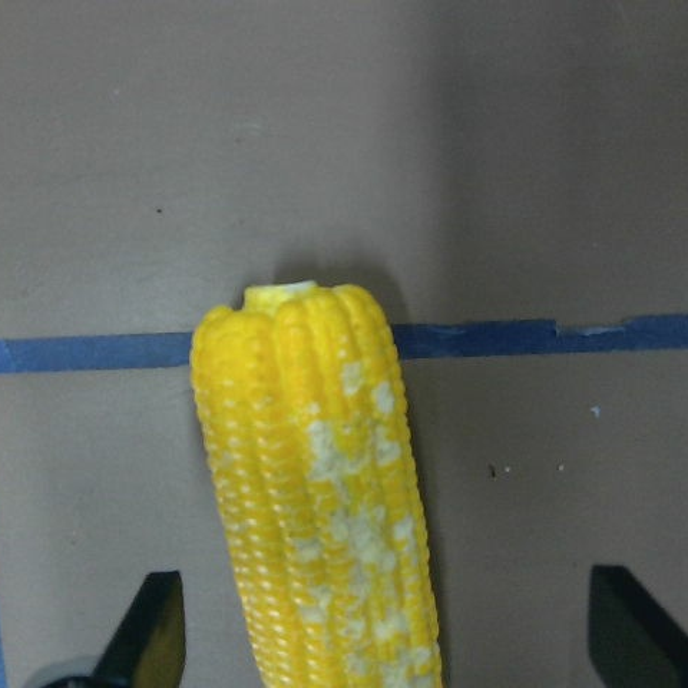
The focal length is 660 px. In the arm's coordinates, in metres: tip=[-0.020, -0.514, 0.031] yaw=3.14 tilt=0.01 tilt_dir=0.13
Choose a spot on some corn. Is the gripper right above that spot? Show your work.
Corn: at (301, 404)
Going straight down, the gripper lands at: (380, 584)
Offset right in the image: about -0.017 m
Offset up in the image: about 0.046 m
Image right, in the arm's axes = (cos(yaw), sin(yaw)) = (cos(3.14), sin(3.14)) = (-1.000, 0.002)
Image up, in the arm's axes = (-sin(yaw), cos(yaw)) = (-0.002, -1.000)
Move = offset right * image right + offset up * image up = -0.017 * (-1.000, 0.002) + 0.046 * (-0.002, -1.000) = (0.017, -0.046) m
New position = tip + move = (-0.020, -0.514) + (0.017, -0.046) = (-0.003, -0.560) m
Distance to move = sqrt(0.017^2 + (-0.046)^2) = 0.049 m
Lined up (within 0.02 m)? 0.049 >= 0.02, so no
